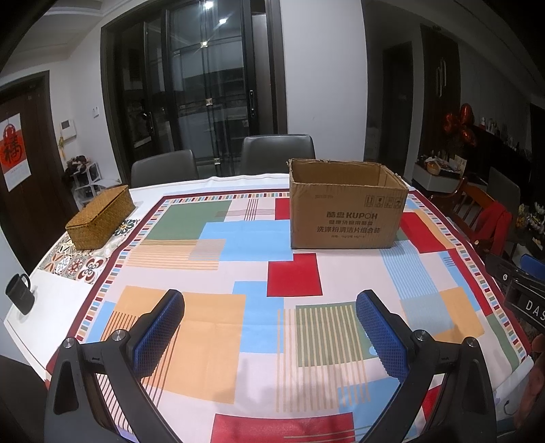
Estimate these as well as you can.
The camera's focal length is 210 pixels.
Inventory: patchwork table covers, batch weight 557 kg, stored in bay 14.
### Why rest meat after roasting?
Resting helps the meat hold on to its juices when it's cut.

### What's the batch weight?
The batch weight is 557 kg.

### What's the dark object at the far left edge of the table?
A black mug

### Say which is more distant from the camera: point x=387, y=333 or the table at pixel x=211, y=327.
the table at pixel x=211, y=327

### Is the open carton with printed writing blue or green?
Brown

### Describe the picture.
A table covered with a colourful patchwork cloth holds a cardboard box, a woven basket and a dark mug, with chairs and dark-framed glass doors behind and black gripper parts in front.

